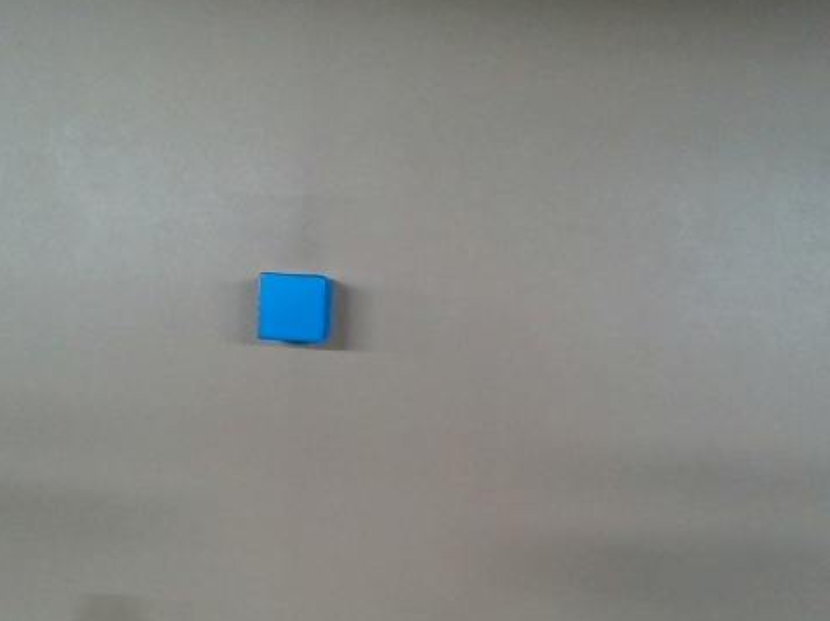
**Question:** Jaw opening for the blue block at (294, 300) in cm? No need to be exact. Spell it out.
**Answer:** five centimetres

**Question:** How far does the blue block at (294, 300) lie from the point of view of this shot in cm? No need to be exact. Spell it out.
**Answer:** forty-nine centimetres

